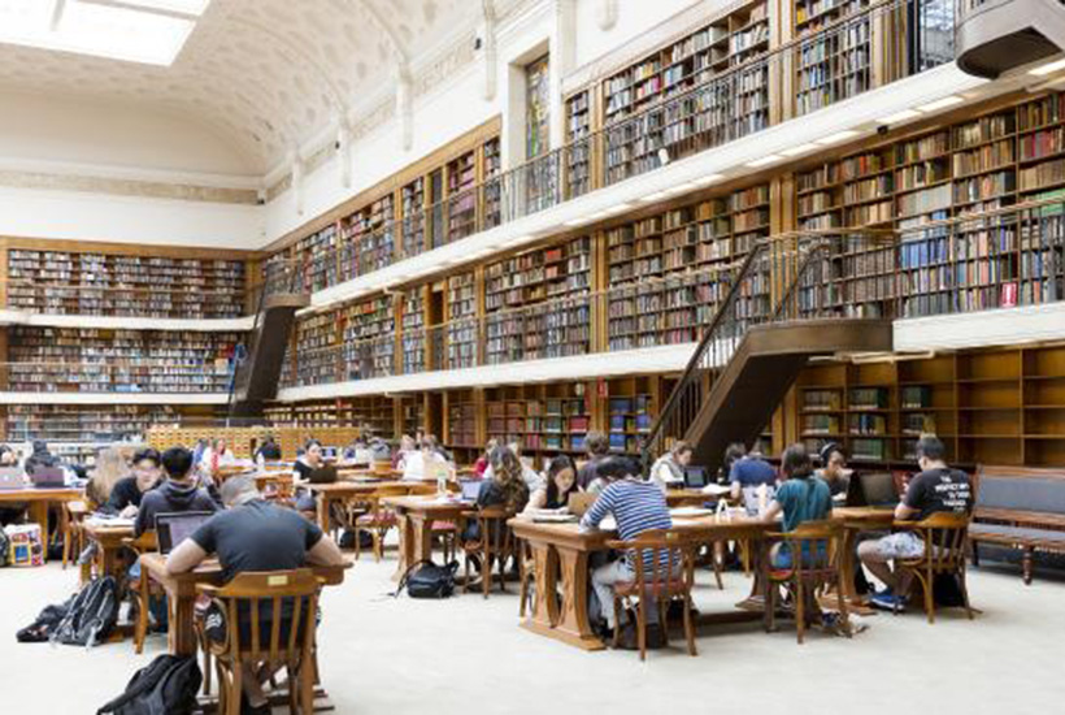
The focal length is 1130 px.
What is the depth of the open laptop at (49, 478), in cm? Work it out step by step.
Edge pixels: (30, 477), (64, 477)
Actual span ≈ 31.2 cm
Span in pixels = 64 − 30 = 34 px
Depth = focal length × actual span / span in pixels = 1130 × 31.2 / 34 = 1036.9 cm
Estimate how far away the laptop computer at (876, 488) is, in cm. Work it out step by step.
Edge pixels: (846, 492), (900, 492)
Actual span ≈ 36.3 cm
Span in pixels = 900 − 846 = 54 px
Depth = focal length × actual span / span in pixels = 1130 × 36.3 / 54 = 759.6 cm
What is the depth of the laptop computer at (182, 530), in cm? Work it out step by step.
Edge pixels: (156, 515), (213, 515)
Actual span ≈ 26.0 cm
Span in pixels = 213 − 156 = 57 px
Depth = focal length × actual span / span in pixels = 1130 × 26.0 / 57 = 515.4 cm
